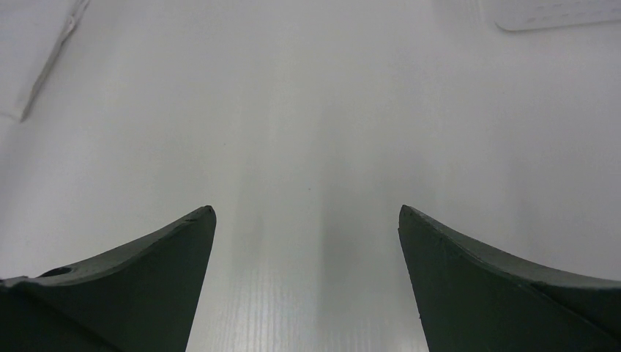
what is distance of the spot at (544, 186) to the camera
roughly 213 mm
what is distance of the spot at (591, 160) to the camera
roughly 213 mm
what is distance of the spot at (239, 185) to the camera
roughly 265 mm
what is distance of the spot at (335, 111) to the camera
roughly 269 mm
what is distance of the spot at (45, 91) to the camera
roughly 365 mm
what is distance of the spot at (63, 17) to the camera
roughly 409 mm
